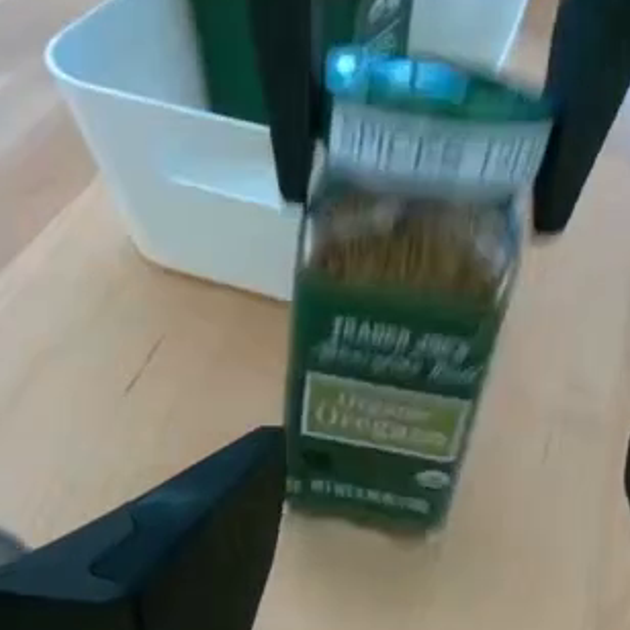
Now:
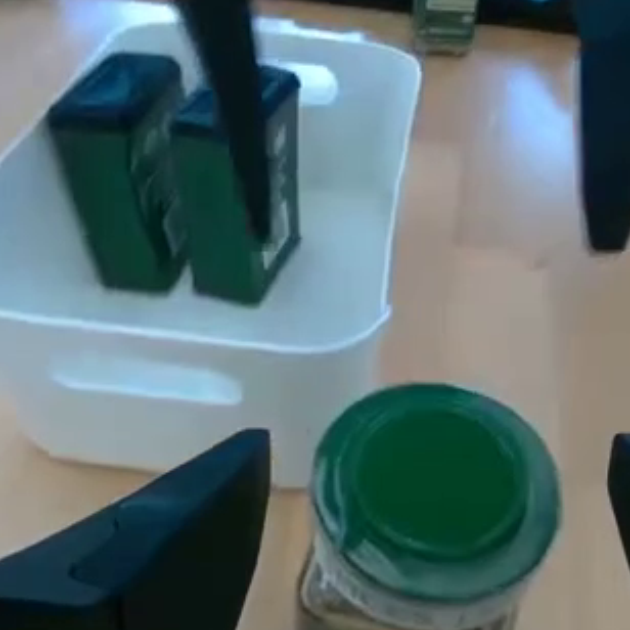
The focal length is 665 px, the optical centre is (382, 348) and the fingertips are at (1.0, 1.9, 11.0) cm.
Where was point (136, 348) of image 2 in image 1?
[233, 142]
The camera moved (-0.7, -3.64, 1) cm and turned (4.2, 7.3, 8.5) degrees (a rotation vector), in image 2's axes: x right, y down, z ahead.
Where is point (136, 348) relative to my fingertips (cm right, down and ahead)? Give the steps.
Match in image 1: (233, 142)
Lens distortion: small
With the camera's turn undone = (233, 142) rotated by (-4.2, -7.3, -8.5) degrees = (119, 218)
Disparity in y = 218 - 348 = -130 px
Pixels from centre = 218 - 348 = -130 px
Depth = (focal length * move down - pixels from centre * move ahead) / disparity = (665 * (-3.64) - (-130) * 1) / (-130) = (-2420.6 - (-130)) / (-130) = -2290.6 / (-130) = 17.6 cm
Right of the camera = (x - centre x) * depth / focal length = (136 - 382) * 17.6 / 665 = -6.5 cm
Down from the camera = (y - centre y) * depth / focal length = (348 - 348) * 17.6 / 665 = 0.0 cm
Offset = (right, down, depth) - fingertips = (-6.5, 0.0, 17.6) - (1.0, 1.9, 11.0) = (-7.5, -1.9, 6.6) cm
If I closed now, would that point be between the fingertips? no
